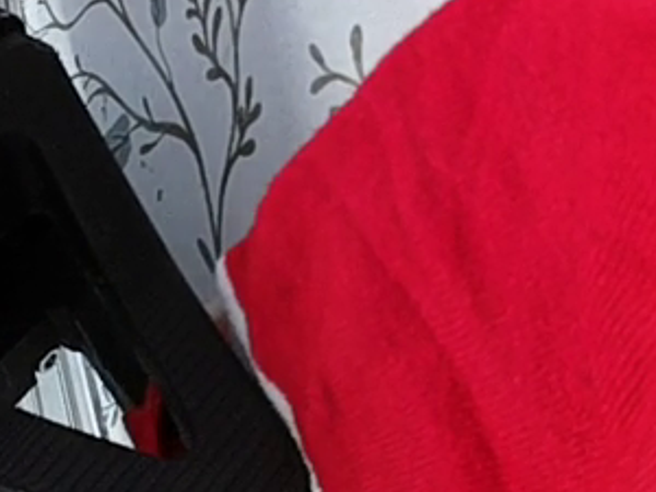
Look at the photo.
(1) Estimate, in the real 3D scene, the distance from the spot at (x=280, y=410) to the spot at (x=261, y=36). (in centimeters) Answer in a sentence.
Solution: The spot at (x=261, y=36) lies at a distance from the spot at (x=280, y=410) of about 6.5cm.
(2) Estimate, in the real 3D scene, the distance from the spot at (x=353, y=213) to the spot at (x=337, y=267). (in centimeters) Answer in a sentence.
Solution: The spot at (x=337, y=267) lies at a distance from the spot at (x=353, y=213) of about 0.7cm.
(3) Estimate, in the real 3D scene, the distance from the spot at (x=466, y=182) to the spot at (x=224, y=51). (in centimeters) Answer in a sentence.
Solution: The spot at (x=224, y=51) lies at a distance from the spot at (x=466, y=182) of about 7.4cm.
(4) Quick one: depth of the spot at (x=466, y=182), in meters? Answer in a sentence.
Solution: The distance between the lens and the spot at (x=466, y=182) is 0.075m.
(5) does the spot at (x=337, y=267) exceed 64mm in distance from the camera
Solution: Yes.
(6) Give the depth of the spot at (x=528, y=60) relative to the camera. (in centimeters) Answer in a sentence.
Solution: The z-distance from the camera to the spot at (x=528, y=60) is 7.1cm.
